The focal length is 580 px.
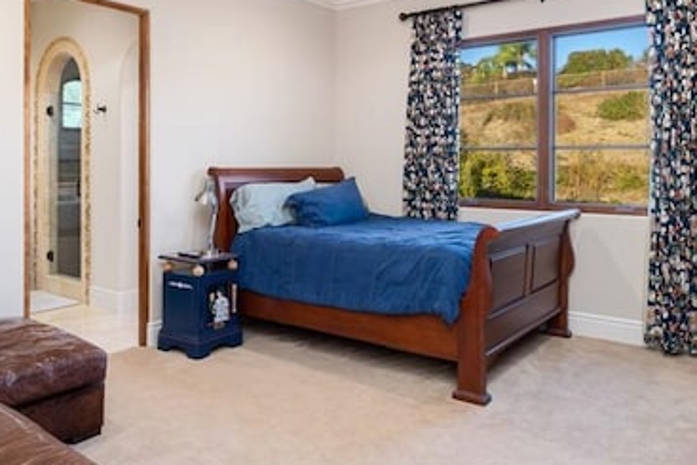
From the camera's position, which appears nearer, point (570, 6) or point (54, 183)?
point (570, 6)

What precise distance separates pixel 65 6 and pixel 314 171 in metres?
2.70

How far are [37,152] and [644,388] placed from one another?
536 centimetres

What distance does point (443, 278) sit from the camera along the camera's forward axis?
329cm

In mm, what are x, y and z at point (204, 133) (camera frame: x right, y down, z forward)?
(-1110, -773, 4442)

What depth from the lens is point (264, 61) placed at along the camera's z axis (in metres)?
4.88

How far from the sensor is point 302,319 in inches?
159

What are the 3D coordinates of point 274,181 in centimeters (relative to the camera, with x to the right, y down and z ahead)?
(-62, -45, 489)

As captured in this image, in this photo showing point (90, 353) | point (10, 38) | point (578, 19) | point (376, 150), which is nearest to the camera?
point (90, 353)

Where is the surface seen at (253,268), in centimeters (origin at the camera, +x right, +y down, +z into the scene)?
(-68, 24, 423)

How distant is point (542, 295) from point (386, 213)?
5.77ft

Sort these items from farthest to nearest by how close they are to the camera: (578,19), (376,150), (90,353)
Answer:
(376,150)
(578,19)
(90,353)

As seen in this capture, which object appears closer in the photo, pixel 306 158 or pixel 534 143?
pixel 534 143

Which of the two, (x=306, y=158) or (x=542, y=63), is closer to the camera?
(x=542, y=63)

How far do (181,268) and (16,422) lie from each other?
2153mm

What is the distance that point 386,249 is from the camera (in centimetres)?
355

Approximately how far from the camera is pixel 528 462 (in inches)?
103

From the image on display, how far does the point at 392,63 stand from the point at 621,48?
1.94 meters

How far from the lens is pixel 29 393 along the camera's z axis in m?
2.49

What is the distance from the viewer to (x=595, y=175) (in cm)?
435

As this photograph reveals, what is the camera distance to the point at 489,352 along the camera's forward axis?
333 cm

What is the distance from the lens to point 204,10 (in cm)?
434

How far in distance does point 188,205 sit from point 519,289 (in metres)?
2.44
